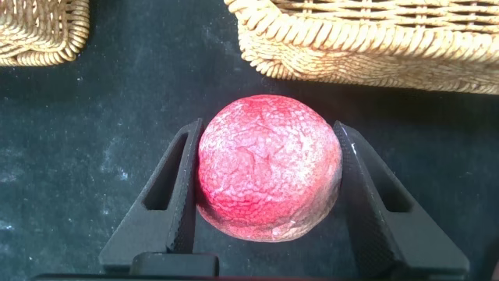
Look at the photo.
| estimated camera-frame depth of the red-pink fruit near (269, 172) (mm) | 92 |
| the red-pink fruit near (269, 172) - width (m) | 0.06 |
